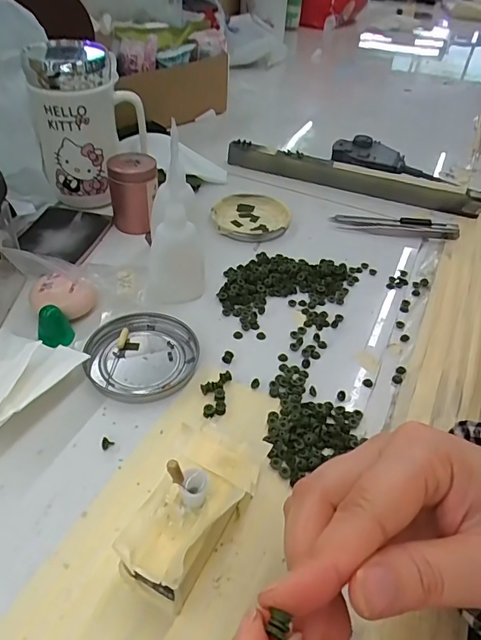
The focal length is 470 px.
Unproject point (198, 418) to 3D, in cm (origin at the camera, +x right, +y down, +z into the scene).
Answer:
(-2.7, 6.4, 30.2)

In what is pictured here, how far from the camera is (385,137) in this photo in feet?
3.256

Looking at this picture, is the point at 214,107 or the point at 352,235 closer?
the point at 352,235

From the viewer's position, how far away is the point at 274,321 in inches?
14.79

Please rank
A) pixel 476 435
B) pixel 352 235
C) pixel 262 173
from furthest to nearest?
1. pixel 262 173
2. pixel 352 235
3. pixel 476 435

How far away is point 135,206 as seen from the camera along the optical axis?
1.445 feet

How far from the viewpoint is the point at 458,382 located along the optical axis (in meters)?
0.333

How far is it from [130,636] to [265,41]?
967 millimetres

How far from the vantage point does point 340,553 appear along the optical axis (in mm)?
145

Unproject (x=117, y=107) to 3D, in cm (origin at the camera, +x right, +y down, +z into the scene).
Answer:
(-11.9, -20.5, 45.0)

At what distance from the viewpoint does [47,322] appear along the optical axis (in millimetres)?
331

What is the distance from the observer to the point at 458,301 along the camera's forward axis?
1.320 ft

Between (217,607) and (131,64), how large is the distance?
58.5cm

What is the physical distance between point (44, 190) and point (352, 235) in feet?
1.040

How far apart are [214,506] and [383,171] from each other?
1.445 ft

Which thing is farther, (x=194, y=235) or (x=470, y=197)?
(x=470, y=197)

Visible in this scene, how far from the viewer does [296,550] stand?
0.158 m

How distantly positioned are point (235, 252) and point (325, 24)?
111.0 cm

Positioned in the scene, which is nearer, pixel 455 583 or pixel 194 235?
pixel 455 583

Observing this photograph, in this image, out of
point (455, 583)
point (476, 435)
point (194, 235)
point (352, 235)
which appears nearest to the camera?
point (455, 583)

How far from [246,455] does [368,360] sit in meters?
0.144

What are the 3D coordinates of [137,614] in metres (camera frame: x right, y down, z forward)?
(-0.049, 0.139, 0.220)

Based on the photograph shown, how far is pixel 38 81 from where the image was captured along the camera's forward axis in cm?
40.4
